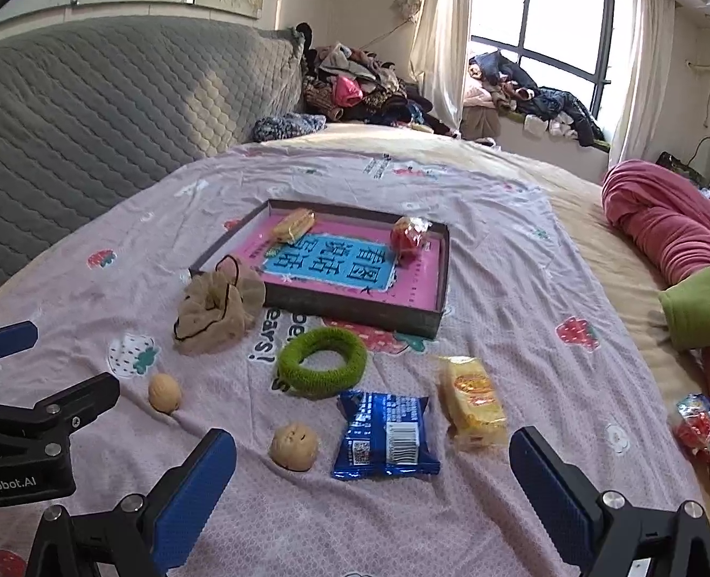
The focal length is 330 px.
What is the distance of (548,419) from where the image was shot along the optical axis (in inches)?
9.40

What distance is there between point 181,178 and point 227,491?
776mm

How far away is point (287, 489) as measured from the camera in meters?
0.19

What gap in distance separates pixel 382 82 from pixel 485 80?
3.737 ft

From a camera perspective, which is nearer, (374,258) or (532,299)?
(532,299)

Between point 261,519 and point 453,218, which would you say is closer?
point 261,519

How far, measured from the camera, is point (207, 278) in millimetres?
335

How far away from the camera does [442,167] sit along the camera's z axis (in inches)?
35.26

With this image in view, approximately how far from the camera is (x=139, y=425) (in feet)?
0.72

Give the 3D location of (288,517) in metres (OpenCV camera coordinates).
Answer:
(-0.045, 0.142, 0.170)

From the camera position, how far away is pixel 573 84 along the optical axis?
2.36 m

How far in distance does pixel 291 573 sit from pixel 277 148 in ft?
3.33

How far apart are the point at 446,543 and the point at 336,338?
201mm

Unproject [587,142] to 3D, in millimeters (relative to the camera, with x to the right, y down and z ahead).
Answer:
(1932, -1347, 2126)

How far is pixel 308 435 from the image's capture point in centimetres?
20.9

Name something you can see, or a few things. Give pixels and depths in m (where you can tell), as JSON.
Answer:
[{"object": "similar yellow snack", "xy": [295, 225], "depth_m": 0.477}, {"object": "yellow cake", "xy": [473, 400], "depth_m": 0.233}, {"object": "pink quilt", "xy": [702, 260]}, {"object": "red sweet", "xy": [408, 237], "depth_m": 0.424}, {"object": "blue packet", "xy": [386, 435], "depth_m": 0.208}]

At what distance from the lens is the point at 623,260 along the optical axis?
1.841 feet

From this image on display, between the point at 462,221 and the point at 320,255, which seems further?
the point at 462,221
